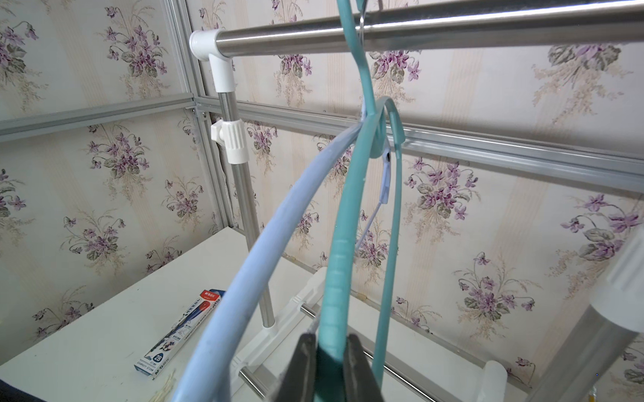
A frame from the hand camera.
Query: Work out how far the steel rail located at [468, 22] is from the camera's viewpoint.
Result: 13.7 centimeters
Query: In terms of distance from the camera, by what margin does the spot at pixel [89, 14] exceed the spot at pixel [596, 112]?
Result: 21.1 centimeters
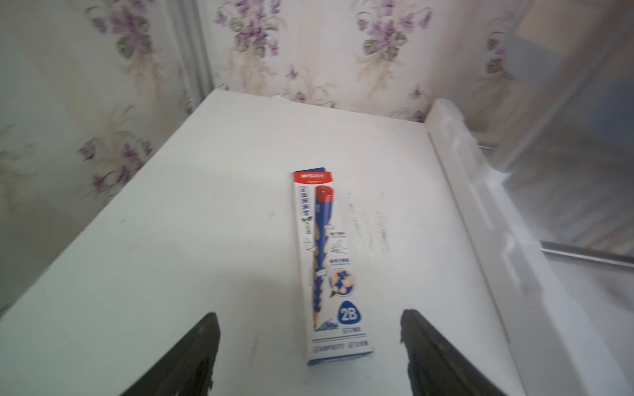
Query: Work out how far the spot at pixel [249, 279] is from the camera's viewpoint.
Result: 19.3 centimeters
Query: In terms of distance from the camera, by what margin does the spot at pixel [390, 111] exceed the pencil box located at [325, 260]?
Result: 23.6 centimeters
